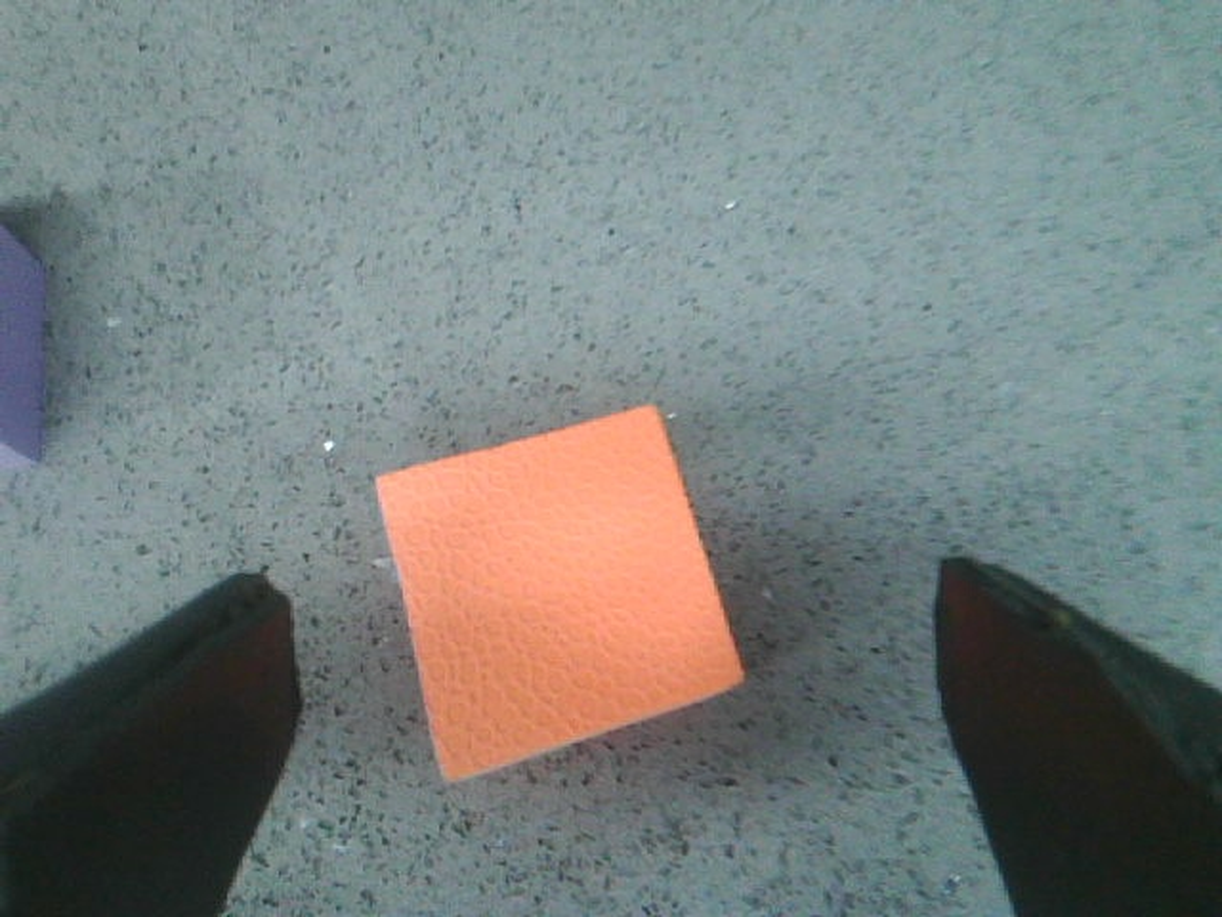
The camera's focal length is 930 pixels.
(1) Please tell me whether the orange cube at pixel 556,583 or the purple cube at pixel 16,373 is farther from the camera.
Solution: purple cube
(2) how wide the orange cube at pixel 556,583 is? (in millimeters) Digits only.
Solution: 60
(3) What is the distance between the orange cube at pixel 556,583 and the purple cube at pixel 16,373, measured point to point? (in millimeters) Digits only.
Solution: 155
